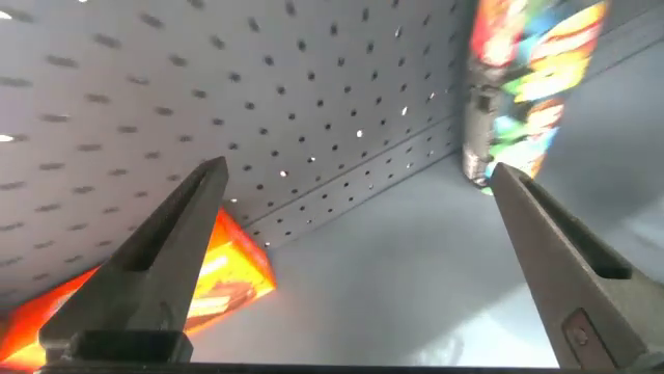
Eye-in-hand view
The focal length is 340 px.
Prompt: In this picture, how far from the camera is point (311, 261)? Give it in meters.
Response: 0.341 m, roughly.

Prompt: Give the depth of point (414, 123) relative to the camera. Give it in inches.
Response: 13.0 in or so.

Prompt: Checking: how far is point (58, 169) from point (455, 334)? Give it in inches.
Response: I get 11.9 in.

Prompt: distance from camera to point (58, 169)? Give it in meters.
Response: I'd say 0.203 m.

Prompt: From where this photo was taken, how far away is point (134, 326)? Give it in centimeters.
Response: I'd estimate 6.9 cm.

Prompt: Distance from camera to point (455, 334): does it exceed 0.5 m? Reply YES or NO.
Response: NO.

